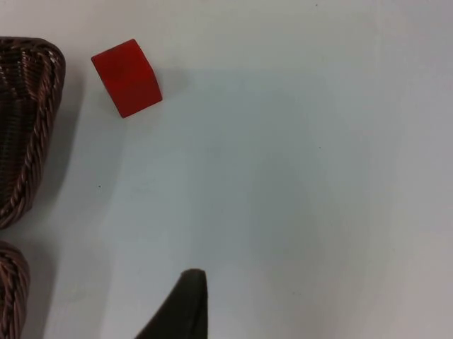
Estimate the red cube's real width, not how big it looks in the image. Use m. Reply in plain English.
About 0.048 m across.
